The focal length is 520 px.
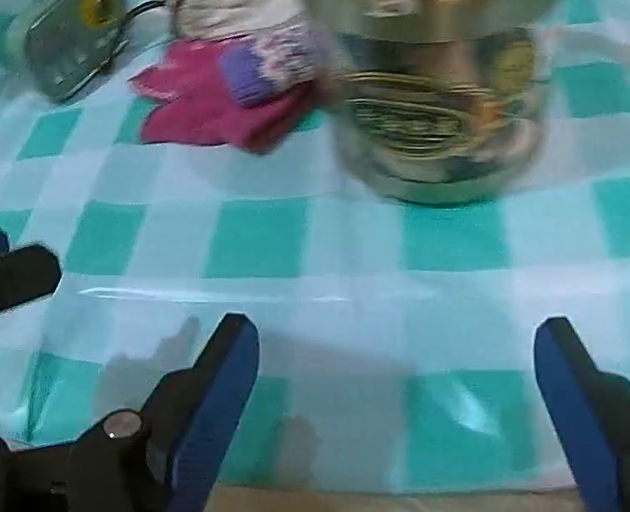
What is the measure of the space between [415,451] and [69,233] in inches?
10.42

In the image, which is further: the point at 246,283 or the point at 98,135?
the point at 98,135

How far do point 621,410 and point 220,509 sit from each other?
0.641ft

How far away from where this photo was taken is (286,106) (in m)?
0.34

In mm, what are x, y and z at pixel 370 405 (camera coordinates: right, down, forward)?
(24, 70, 235)

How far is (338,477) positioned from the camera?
0.22 metres

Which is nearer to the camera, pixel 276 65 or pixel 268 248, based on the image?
pixel 268 248

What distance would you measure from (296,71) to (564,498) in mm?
294

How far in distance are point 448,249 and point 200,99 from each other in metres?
0.21

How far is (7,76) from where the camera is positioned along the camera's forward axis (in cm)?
44.6

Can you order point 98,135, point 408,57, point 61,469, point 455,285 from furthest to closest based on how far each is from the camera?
1. point 98,135
2. point 455,285
3. point 408,57
4. point 61,469

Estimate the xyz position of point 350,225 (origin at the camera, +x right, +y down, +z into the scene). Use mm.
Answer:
(20, -17, 293)

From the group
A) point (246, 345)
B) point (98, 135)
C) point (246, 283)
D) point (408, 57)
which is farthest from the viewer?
point (98, 135)

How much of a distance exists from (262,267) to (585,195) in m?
0.19

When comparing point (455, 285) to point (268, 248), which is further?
point (268, 248)

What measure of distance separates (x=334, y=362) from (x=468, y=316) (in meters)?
0.07

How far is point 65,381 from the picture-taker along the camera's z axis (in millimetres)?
276

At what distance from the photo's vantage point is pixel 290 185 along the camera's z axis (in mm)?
319

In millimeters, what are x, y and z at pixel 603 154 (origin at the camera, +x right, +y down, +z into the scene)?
(177, -60, 281)

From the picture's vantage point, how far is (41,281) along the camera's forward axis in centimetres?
16.4

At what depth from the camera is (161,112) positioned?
0.37 m

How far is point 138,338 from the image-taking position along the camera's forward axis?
28.2 centimetres

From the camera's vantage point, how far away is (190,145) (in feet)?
1.18
